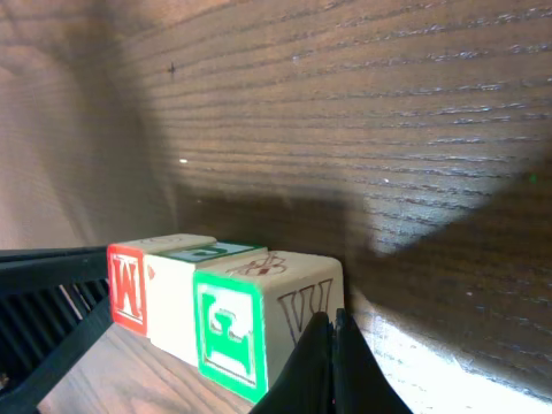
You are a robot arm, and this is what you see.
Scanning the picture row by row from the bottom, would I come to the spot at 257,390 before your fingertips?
yes
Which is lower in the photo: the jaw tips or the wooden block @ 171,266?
the jaw tips
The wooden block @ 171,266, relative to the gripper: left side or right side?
left
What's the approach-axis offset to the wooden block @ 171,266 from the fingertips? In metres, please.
0.018
